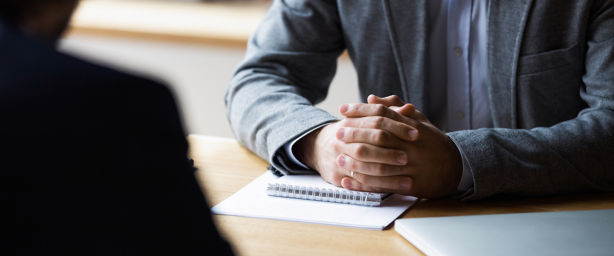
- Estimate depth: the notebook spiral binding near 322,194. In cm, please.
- 91.7 cm
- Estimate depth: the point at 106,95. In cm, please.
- 57.6 cm
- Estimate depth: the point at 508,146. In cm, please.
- 94.6 cm
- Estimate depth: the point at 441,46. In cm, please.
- 129.0 cm
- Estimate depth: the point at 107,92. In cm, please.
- 57.6 cm
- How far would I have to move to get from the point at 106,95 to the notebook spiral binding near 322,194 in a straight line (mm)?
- 407 mm
